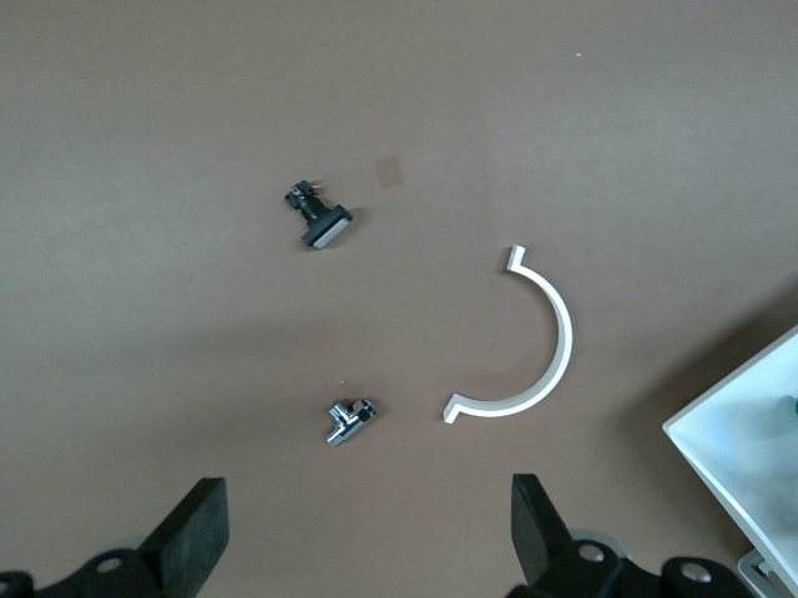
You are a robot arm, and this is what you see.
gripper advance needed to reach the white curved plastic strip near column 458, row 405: 32.9cm
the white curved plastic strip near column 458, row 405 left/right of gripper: right
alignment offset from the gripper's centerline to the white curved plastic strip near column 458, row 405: 6.7cm to the right; 7.1cm down
